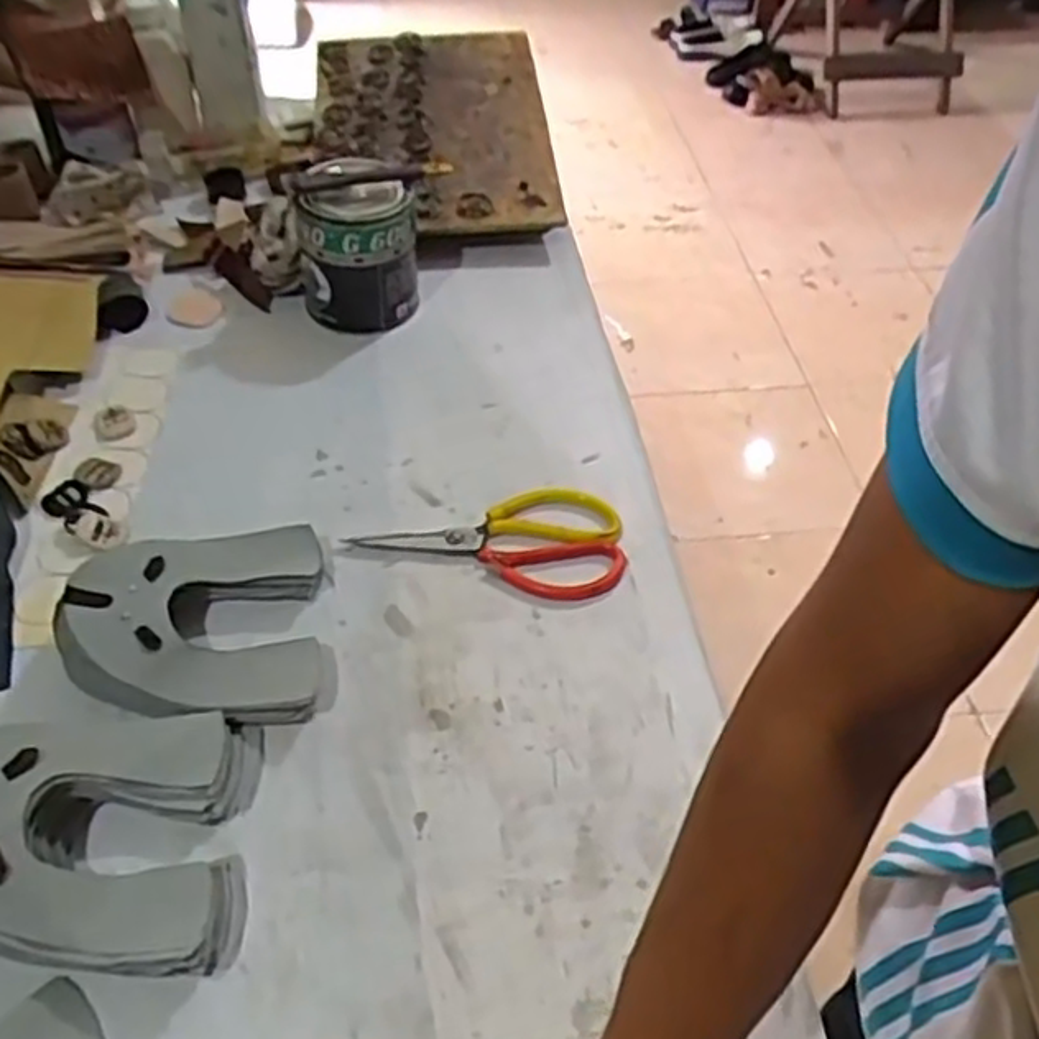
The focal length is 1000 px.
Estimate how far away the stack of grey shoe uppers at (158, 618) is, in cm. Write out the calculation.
Opposite edges: (55, 644), (320, 646)
Real span ≈ 18.2 cm
Span in the image = √((320 - 55)² + (646 - 644)²) = 265 px
Depth = focal length · real span / span in the image = 1000 · 18.2 / 265 = 68.7 cm
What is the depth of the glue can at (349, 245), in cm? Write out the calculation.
Opposite edges: (355, 157), (355, 333)
Real span ≈ 16.6 cm
Span in the image = 333 - 157 = 176 px
Depth = focal length · real span / span in the image = 1000 · 16.6 / 176 = 94.3 cm
